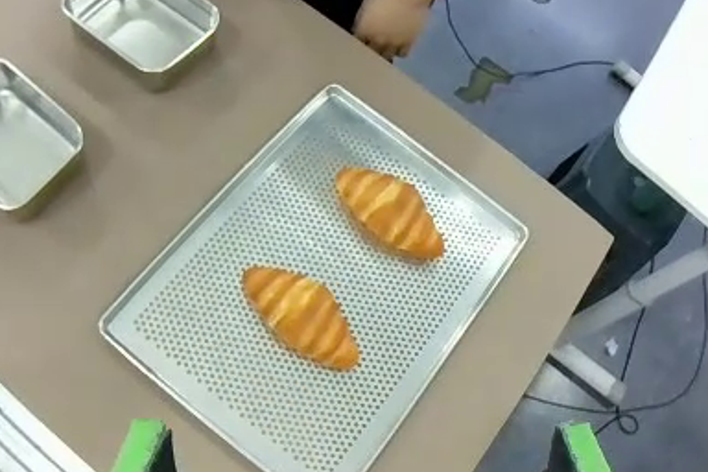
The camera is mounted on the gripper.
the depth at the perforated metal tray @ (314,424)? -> 0.665 meters
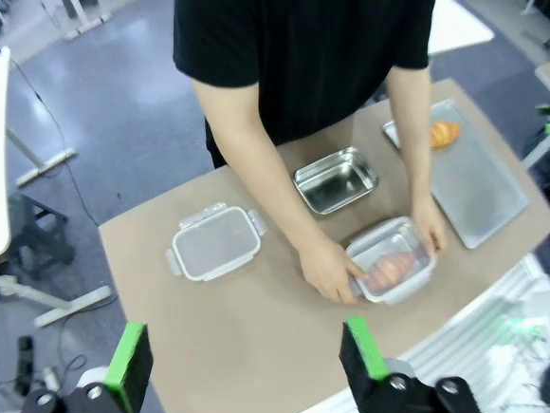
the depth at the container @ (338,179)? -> 0.828 meters
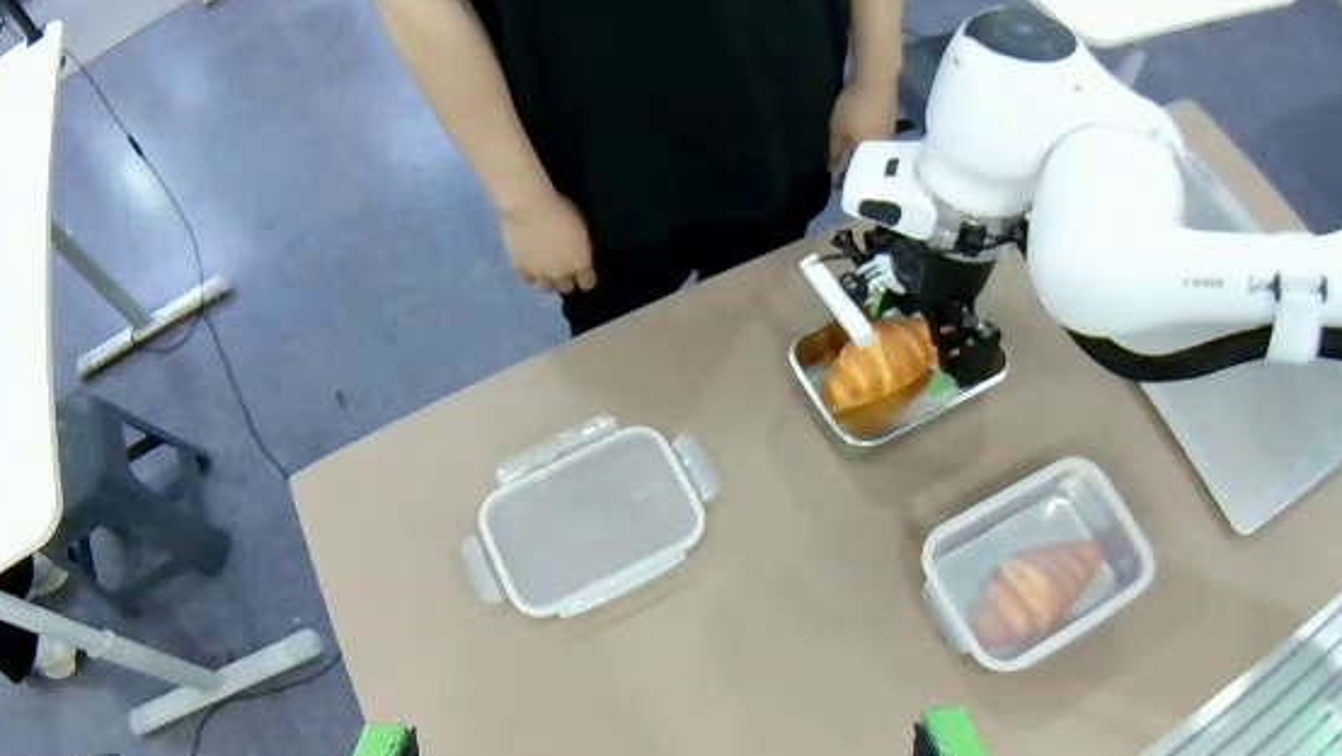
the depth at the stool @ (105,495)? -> 1.420 meters
